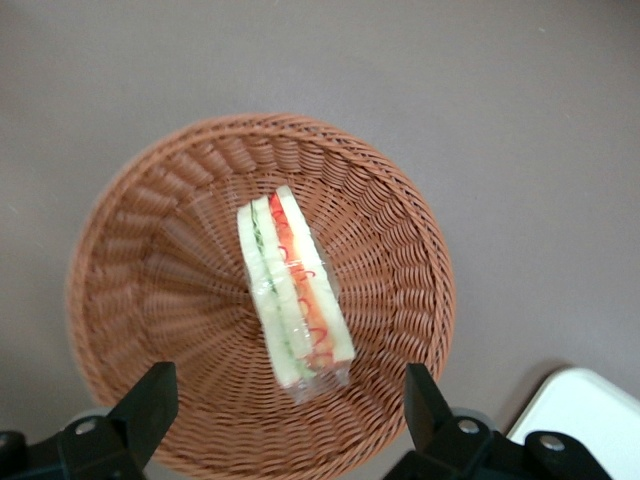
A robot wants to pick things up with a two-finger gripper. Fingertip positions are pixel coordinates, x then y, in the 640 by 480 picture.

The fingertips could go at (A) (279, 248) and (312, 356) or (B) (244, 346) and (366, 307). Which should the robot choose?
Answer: B

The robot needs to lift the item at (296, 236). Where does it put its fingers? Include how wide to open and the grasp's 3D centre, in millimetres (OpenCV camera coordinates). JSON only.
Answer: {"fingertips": [[245, 329], [347, 277]], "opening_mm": 73, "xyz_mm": [-17, 37, 248]}

